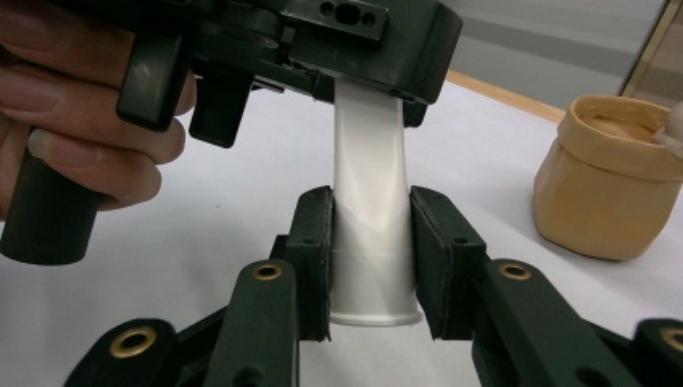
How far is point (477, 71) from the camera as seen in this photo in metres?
1.498

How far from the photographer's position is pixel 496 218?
249mm

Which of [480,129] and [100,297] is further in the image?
[480,129]

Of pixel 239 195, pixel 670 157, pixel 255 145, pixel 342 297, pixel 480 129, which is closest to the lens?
pixel 342 297

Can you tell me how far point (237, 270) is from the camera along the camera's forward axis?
0.209 metres

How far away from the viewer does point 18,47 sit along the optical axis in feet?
0.315

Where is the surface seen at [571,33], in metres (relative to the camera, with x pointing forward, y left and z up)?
(1.180, -0.782, 0.543)

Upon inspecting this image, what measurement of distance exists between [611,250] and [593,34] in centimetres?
126.8

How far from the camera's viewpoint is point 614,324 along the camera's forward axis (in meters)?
0.181

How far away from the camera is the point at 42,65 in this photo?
0.344ft

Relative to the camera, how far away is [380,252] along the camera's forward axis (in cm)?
7.8

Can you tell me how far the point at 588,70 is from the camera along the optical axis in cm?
118.1

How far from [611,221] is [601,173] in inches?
1.19

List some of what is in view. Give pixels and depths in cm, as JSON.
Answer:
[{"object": "pouch", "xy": [608, 181], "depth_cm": 19.2}]

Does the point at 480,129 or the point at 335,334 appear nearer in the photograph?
the point at 335,334

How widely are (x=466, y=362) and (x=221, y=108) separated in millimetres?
160

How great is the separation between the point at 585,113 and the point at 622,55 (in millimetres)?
1191

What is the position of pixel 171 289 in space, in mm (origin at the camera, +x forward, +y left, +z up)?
(196, 95, -54)
